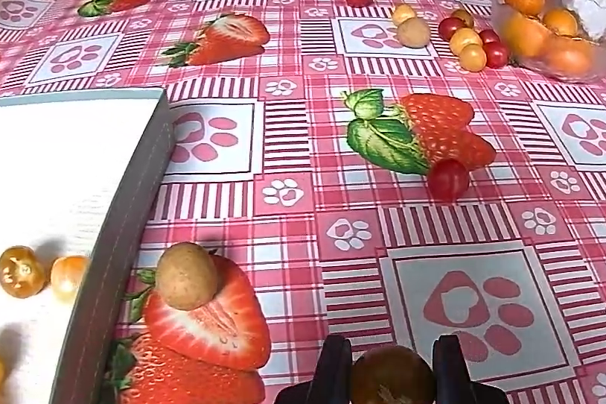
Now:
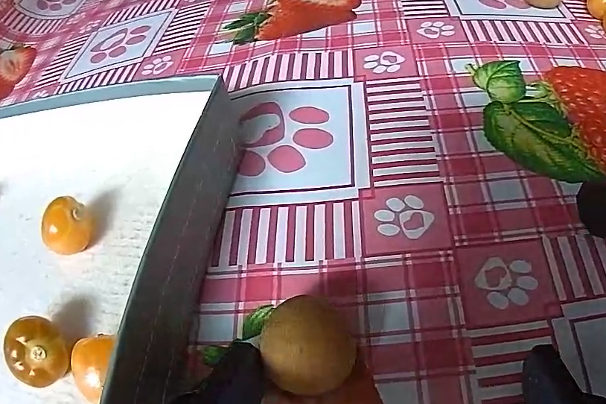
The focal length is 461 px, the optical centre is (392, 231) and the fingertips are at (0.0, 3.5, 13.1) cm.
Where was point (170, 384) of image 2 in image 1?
[118, 295]
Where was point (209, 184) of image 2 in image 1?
[152, 164]
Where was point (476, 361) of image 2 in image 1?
[324, 281]
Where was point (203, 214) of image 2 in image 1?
[147, 183]
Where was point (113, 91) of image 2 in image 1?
[76, 95]
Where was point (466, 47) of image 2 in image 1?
[344, 78]
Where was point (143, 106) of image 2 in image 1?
[103, 107]
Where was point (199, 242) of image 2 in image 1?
[143, 202]
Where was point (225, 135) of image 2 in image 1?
[164, 132]
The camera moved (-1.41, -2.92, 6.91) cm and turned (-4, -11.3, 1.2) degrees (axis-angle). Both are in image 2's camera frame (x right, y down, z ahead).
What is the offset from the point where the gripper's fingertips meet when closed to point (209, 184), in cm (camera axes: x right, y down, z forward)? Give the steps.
Match in image 1: (152, 164)
Lens distortion: too large to triangulate
Depth by eye ≈ 14.2 cm
Right of the camera ≈ -6.0 cm
Down from the camera ≈ -1.5 cm
Offset = (right, down, depth) - fingertips = (-6.0, -1.5, 14.2) - (0.0, 3.5, 13.1) = (-6.0, -5.0, 1.1) cm
Between the fingers? no
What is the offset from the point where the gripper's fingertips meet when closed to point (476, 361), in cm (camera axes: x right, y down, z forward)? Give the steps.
Match in image 1: (324, 281)
Lens distortion: small
Corrected for the turn = (324, 281) rotated by (4, 11.3, -1.2) degrees = (416, 249)
Disparity in y = 249 - 361 = -112 px
Pixels from centre = 249 - 231 = 18 px
Depth = (focal length · move down - pixels from centre · move ahead) / disparity = (461 · (-2.92) - 18 · 6.91) / (-112) = (-1346.12 - 124.38) / (-112) = -1470.5 / (-112) = 13.1 cm
Right of the camera ≈ 2.5 cm
Down from the camera ≈ 3.9 cm
Offset = (right, down, depth) - fingertips = (2.5, 3.9, 13.1) - (0.0, 3.5, 13.1) = (2.5, 0.4, 0.0) cm
Between the fingers? maybe
